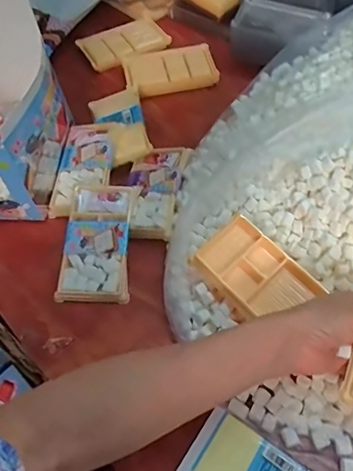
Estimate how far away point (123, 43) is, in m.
0.707
